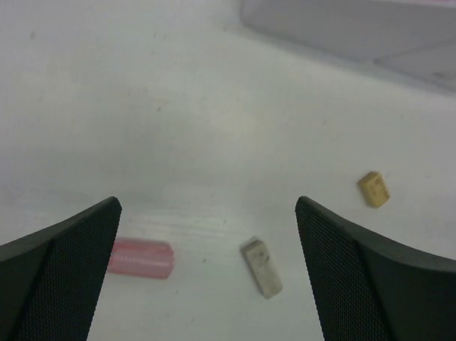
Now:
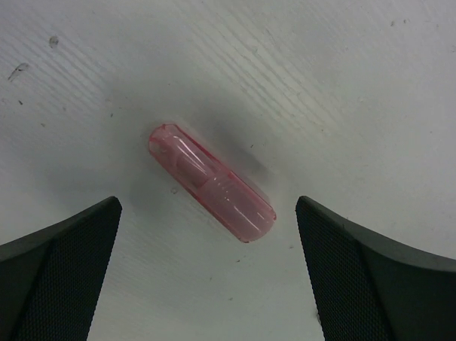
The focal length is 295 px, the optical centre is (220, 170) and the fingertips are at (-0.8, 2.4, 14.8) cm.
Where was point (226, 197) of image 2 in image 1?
[130, 259]
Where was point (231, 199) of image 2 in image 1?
[134, 257]
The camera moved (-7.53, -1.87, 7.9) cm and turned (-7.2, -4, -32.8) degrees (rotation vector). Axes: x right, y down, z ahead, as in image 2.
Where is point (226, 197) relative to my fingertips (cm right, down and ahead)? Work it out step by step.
In image 1: (130, 259)
Lens distortion: small
Without the rotation = (130, 259) rotated by (7.2, 4, 32.8) degrees = (130, 166)
Shift in x = 130 - 226 = -96 px
Pixels from centre = 130 - 220 = -90 px
Depth = (focal length * move right - pixels from centre * move ahead) / shift = (295 * (-7.53) - (-90) * 7.9) / (-96) = (-2221.35 - (-711)) / (-96) = -1510.35 / (-96) = 15.7 cm
Right of the camera = (x - centre x) * depth / focal length = (226 - 220) * 15.7 / 295 = 0.3 cm
Down from the camera = (y - centre y) * depth / focal length = (197 - 170) * 15.7 / 295 = 1.4 cm
Offset = (right, down, depth) - fingertips = (0.3, 1.4, 15.7) - (-0.8, 2.4, 14.8) = (1.1, -1.0, 0.9) cm
Between the fingers? maybe
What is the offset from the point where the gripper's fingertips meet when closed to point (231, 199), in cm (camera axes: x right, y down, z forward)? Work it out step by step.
In image 1: (134, 257)
Lens distortion: small
Without the rotation = (134, 257) rotated by (7.2, 4, 32.8) degrees = (134, 167)
Shift in x = 134 - 231 = -97 px
Pixels from centre = 134 - 220 = -86 px
Depth = (focal length * move right - pixels from centre * move ahead) / shift = (295 * (-7.53) - (-86) * 7.9) / (-97) = (-2221.35 - (-679.4)) / (-97) = -1541.95 / (-97) = 15.9 cm
Right of the camera = (x - centre x) * depth / focal length = (231 - 220) * 15.9 / 295 = 0.6 cm
Down from the camera = (y - centre y) * depth / focal length = (199 - 170) * 15.9 / 295 = 1.6 cm
Offset = (right, down, depth) - fingertips = (0.6, 1.6, 15.9) - (-0.8, 2.4, 14.8) = (1.4, -0.8, 1.1) cm
Between the fingers? maybe
